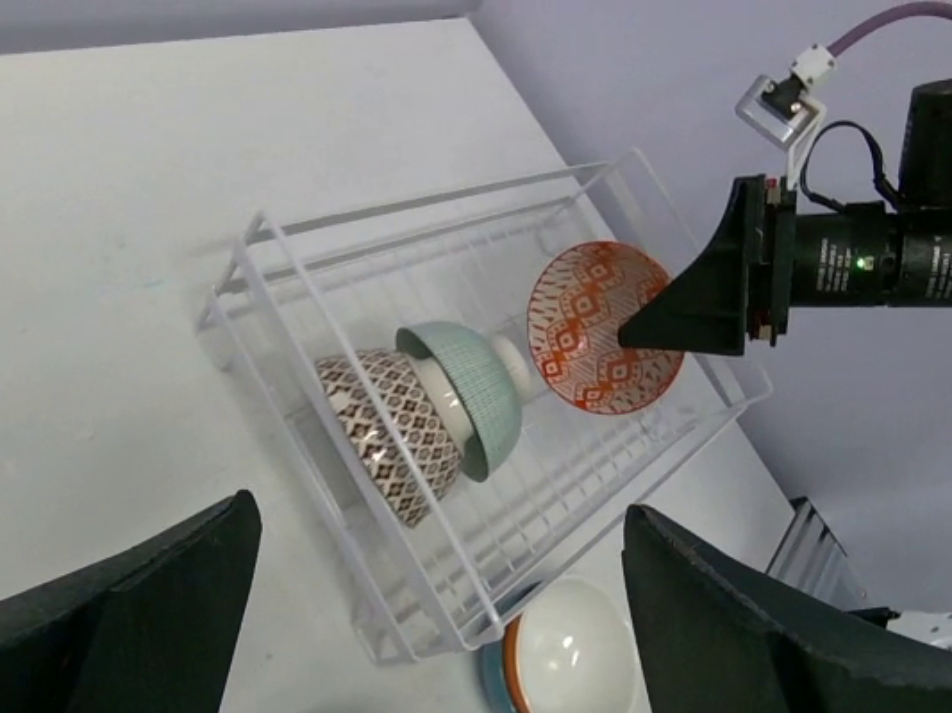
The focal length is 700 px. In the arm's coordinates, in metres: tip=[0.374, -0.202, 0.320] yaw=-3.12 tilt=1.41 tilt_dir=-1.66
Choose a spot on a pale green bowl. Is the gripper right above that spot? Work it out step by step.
Pale green bowl: pixel (463, 352)
Spot straight below the gripper: (138, 688)
Error right in the picture ≈ 0.114 m
Error up in the picture ≈ 0.186 m
Picture right, in the arm's axes = (cos(yaw), sin(yaw)) = (cos(-3.12), sin(-3.12)) = (-1.000, -0.022)
Picture up, in the arm's axes = (-sin(yaw), cos(yaw)) = (0.022, -1.000)
Move = error right × picture right + error up × picture up = 0.114 × (-1.000, -0.022) + 0.186 × (0.022, -1.000) = (-0.110, -0.189) m
Goal = tip + move = (0.374, -0.202) + (-0.110, -0.189) = (0.264, -0.391) m
Distance to move = √((-0.110)² + (-0.189)²) = 0.219 m
Lined up (within 0.02 m)? 0.219 ≥ 0.02, so no
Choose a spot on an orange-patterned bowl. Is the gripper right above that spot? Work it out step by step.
Orange-patterned bowl: pixel (590, 290)
Spot straight below the gripper: (138, 688)
Error right in the picture ≈ 0.199 m
Error up in the picture ≈ 0.257 m
Picture right, in the arm's axes = (cos(yaw), sin(yaw)) = (cos(-3.12), sin(-3.12)) = (-1.000, -0.022)
Picture up, in the arm's axes = (-sin(yaw), cos(yaw)) = (0.022, -1.000)
Move = error right × picture right + error up × picture up = 0.199 × (-1.000, -0.022) + 0.257 × (0.022, -1.000) = (-0.193, -0.261) m
Goal = tip + move = (0.374, -0.202) + (-0.193, -0.261) = (0.181, -0.463) m
Distance to move = √((-0.193)² + (-0.261)²) = 0.325 m
Lined up (within 0.02 m)? 0.325 ≥ 0.02, so no
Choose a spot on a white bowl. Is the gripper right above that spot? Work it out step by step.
White bowl: pixel (574, 653)
Spot straight below the gripper: (138, 688)
Error right in the picture ≈ 0.296 m
Error up in the picture ≈ 0.053 m
Picture right, in the arm's axes = (cos(yaw), sin(yaw)) = (cos(-3.12), sin(-3.12)) = (-1.000, -0.022)
Picture up, in the arm's axes = (-sin(yaw), cos(yaw)) = (0.022, -1.000)
Move = error right × picture right + error up × picture up = 0.296 × (-1.000, -0.022) + 0.053 × (0.022, -1.000) = (-0.295, -0.060) m
Goal = tip + move = (0.374, -0.202) + (-0.295, -0.060) = (0.079, -0.262) m
Distance to move = √((-0.295)² + (-0.060)²) = 0.301 m
Lined up (within 0.02 m)? 0.301 ≥ 0.02, so no
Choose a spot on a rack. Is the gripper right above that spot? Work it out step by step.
Rack: pixel (309, 290)
Spot straight below the gripper: (138, 688)
Error right in the picture ≈ 0.014 m
Error up in the picture ≈ 0.179 m
Picture right, in the arm's axes = (cos(yaw), sin(yaw)) = (cos(-3.12), sin(-3.12)) = (-1.000, -0.022)
Picture up, in the arm's axes = (-sin(yaw), cos(yaw)) = (0.022, -1.000)
Move = error right × picture right + error up × picture up = 0.014 × (-1.000, -0.022) + 0.179 × (0.022, -1.000) = (-0.010, -0.179) m
Goal = tip + move = (0.374, -0.202) + (-0.010, -0.179) = (0.364, -0.381) m
Distance to move = √((-0.010)² + (-0.179)²) = 0.179 m
Lined up (within 0.02 m)? 0.179 ≥ 0.02, so no
